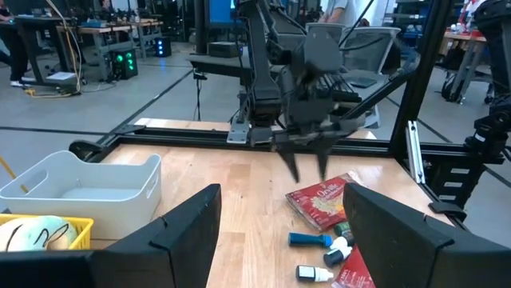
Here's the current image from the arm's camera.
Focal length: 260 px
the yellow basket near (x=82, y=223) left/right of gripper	Left.
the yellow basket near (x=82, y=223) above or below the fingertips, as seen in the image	Below.
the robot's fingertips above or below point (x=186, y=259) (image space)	Above.
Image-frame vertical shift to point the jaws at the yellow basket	Down.
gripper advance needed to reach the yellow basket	20 centimetres.
